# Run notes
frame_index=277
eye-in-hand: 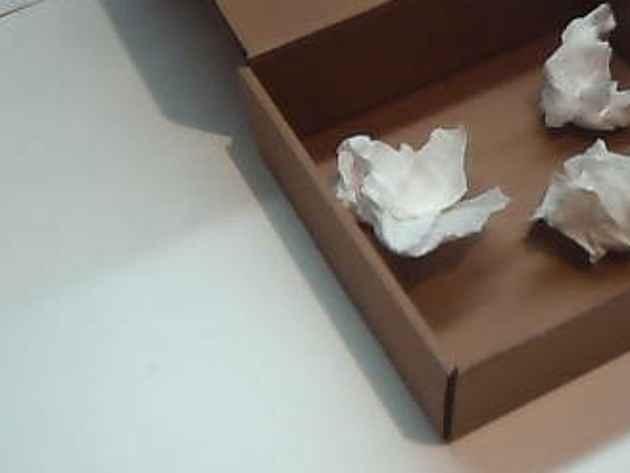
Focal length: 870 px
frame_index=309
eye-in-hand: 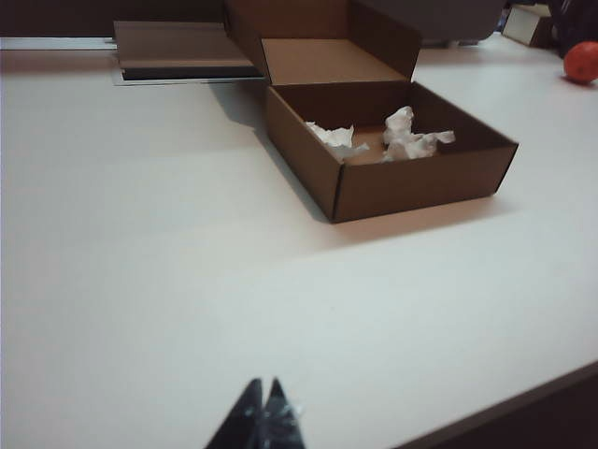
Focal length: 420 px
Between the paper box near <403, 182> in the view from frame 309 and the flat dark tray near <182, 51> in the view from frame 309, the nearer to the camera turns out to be the paper box.
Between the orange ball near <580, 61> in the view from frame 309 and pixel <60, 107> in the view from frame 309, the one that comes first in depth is pixel <60, 107> in the view from frame 309.
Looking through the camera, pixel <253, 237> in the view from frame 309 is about 37 cm away.
